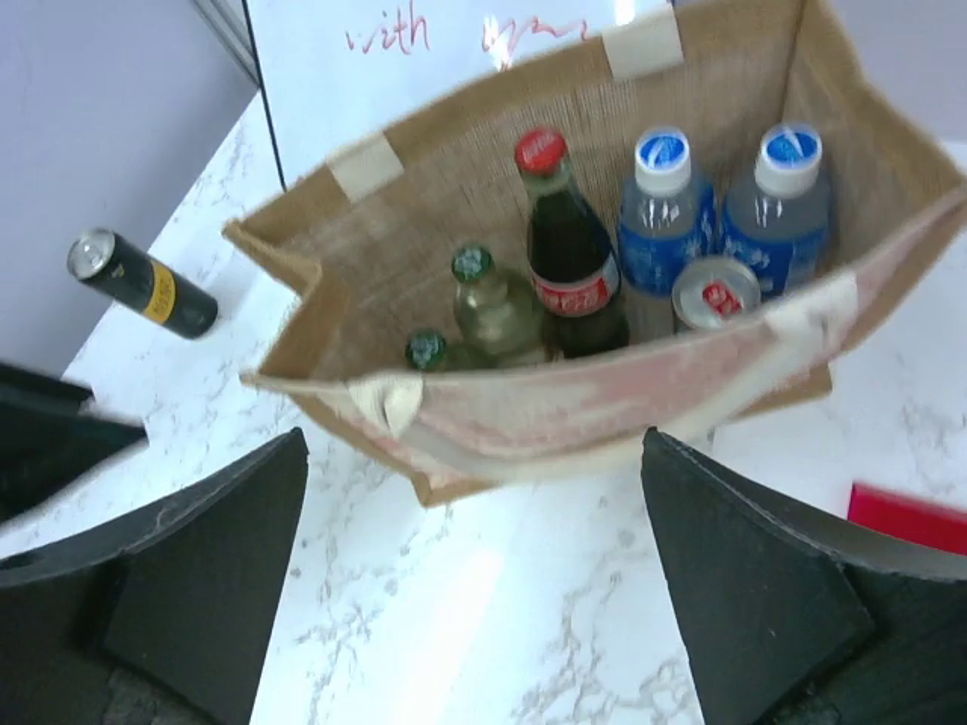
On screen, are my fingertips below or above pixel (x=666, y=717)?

In the shot, the fingertips are above pixel (x=666, y=717).

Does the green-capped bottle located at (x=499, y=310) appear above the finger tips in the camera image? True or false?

True.

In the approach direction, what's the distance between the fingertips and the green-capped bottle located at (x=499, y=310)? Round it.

The green-capped bottle located at (x=499, y=310) is 21 cm ahead.

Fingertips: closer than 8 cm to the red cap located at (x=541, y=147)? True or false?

false

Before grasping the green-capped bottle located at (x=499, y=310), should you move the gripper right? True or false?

true

